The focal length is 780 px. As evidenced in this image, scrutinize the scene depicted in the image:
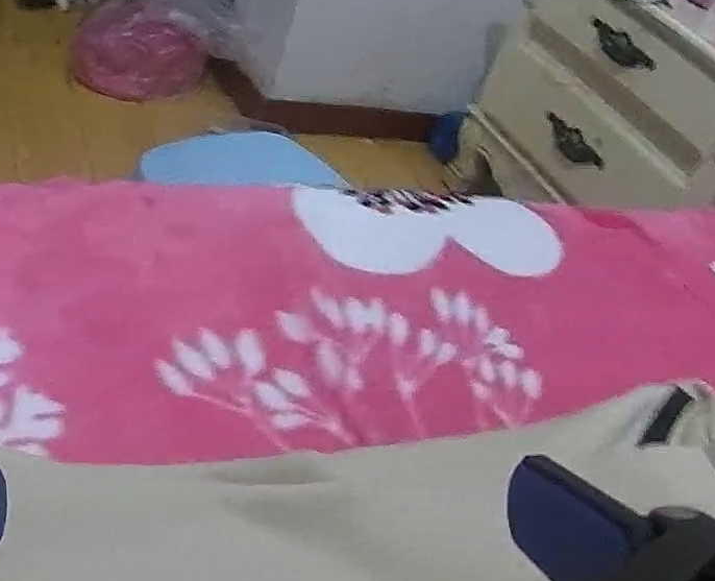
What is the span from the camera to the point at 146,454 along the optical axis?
0.292 metres

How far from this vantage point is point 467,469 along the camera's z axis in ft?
1.020

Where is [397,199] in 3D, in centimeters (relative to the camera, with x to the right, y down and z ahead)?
(2.7, -5.9, 51.1)

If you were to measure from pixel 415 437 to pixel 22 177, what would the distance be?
3.493 feet

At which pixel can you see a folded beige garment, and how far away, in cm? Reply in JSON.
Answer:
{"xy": [251, 539], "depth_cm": 24.1}

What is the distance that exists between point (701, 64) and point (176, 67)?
992 mm

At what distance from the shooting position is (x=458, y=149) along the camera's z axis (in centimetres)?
161.9

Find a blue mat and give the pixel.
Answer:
(230,164)

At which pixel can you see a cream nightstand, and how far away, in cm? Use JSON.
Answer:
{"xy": [637, 91], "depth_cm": 116.6}

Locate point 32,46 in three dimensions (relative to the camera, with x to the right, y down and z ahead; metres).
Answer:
(-0.702, -0.540, 1.544)

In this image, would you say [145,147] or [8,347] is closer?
[8,347]

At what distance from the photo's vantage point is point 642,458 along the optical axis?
1.142 feet

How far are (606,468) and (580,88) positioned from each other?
3.479 feet

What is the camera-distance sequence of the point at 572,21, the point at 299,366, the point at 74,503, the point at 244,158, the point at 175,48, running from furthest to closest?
the point at 175,48 > the point at 572,21 > the point at 244,158 > the point at 299,366 > the point at 74,503

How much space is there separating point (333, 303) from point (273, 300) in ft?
0.107

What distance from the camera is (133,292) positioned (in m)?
0.357

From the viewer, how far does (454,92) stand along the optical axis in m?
1.665

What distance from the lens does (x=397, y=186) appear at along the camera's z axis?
5.093 ft

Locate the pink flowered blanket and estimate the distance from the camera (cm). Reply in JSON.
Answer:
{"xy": [95, 299], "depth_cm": 34.5}

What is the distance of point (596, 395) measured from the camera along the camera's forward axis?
424 millimetres

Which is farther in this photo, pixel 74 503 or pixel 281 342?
pixel 281 342
